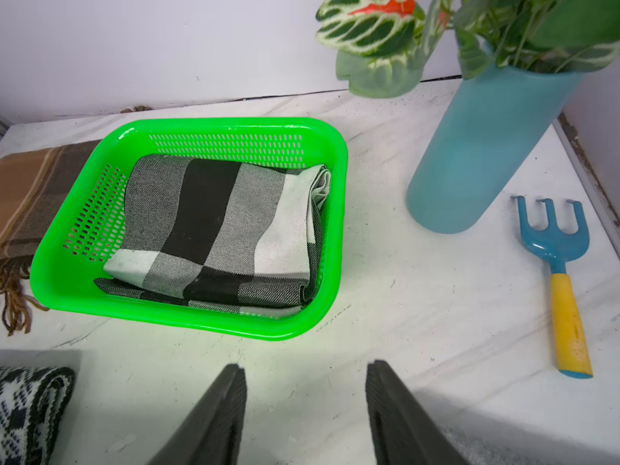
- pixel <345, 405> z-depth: 0.302 m
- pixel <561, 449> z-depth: 0.268 m
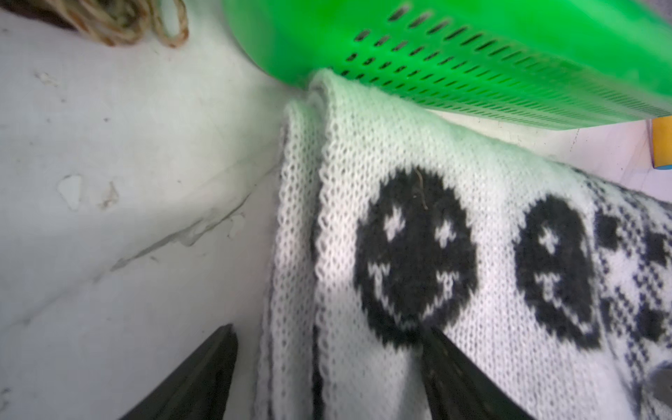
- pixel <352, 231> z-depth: 0.079 m
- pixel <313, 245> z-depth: 0.077 m
